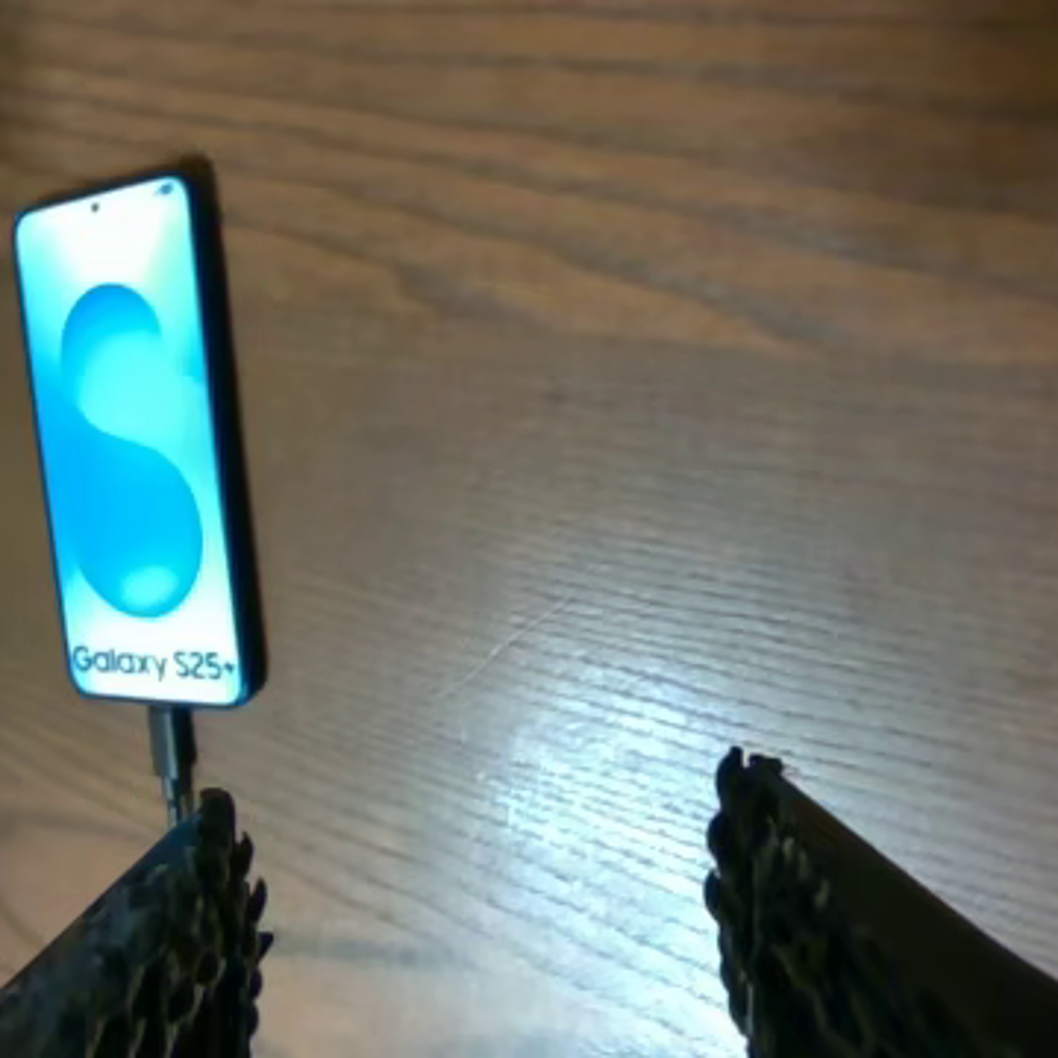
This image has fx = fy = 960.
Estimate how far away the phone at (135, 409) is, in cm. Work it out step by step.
Real size ≈ 15.6 cm
Edge pixels: (111, 183), (168, 702)
Size in pixels = √((168 - 111)² + (702 - 183)²) = 522 px
Depth = focal length · real size / size in pixels = 960 · 15.6 / 522 = 28.7 cm
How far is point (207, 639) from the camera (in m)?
0.284
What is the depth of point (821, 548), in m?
0.215
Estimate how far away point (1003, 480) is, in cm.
19.8
